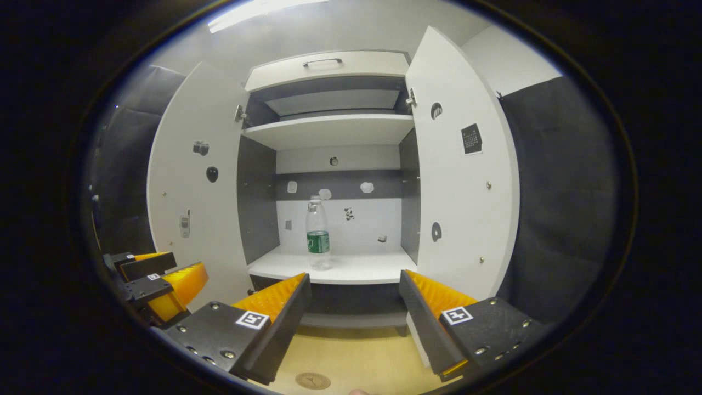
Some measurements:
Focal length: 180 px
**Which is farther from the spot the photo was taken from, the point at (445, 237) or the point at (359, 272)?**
the point at (359, 272)

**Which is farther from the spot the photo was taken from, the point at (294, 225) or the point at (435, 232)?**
the point at (294, 225)

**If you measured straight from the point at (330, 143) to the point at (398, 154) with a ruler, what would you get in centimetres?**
26.6 cm

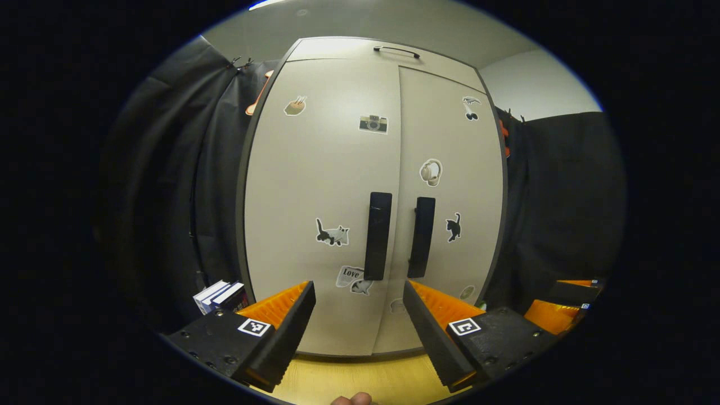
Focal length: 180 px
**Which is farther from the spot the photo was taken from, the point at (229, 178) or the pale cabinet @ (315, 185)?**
the point at (229, 178)

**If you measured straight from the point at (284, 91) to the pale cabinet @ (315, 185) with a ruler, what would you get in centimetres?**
21.1 cm

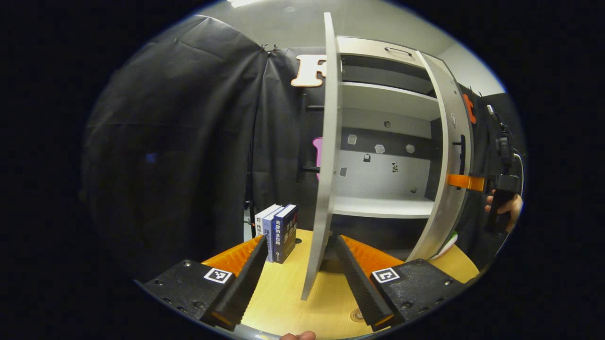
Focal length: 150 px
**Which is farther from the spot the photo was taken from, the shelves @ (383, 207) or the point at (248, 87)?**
the point at (248, 87)

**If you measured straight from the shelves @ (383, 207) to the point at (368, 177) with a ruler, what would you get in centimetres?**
21.9 cm

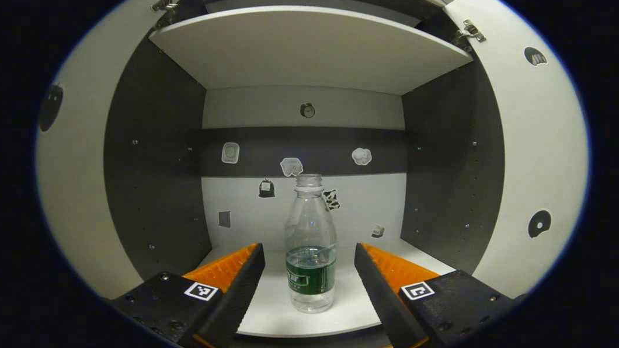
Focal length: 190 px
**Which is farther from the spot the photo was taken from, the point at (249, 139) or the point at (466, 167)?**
the point at (249, 139)

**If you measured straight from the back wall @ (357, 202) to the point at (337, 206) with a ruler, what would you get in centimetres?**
4.7 cm

